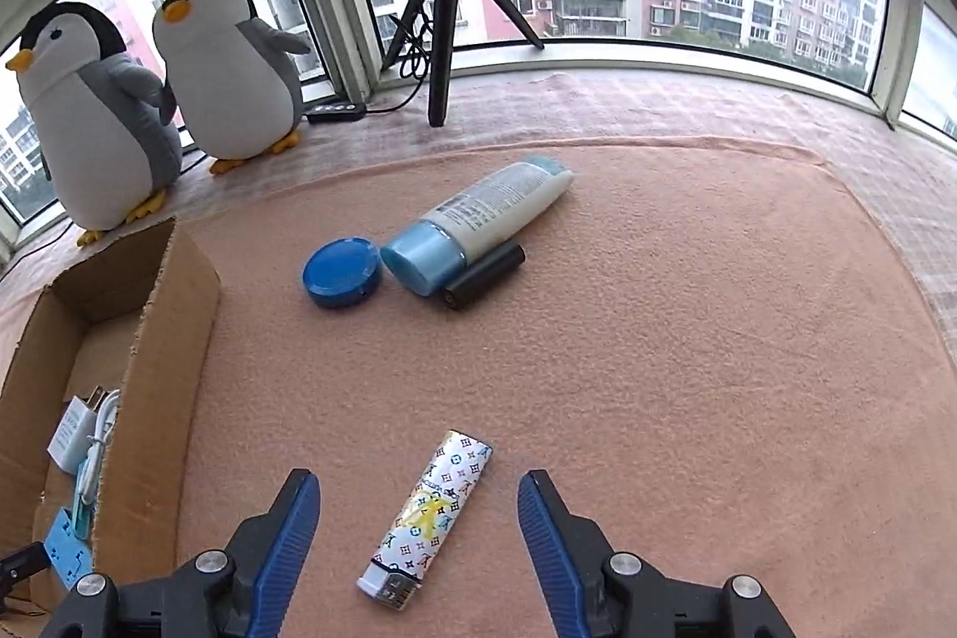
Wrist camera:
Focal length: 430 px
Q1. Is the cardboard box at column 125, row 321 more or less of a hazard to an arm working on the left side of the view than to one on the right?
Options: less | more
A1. more

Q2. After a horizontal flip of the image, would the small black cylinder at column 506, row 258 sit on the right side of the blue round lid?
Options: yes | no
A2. no

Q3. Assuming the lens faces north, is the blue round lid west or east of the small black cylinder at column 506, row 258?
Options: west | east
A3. west

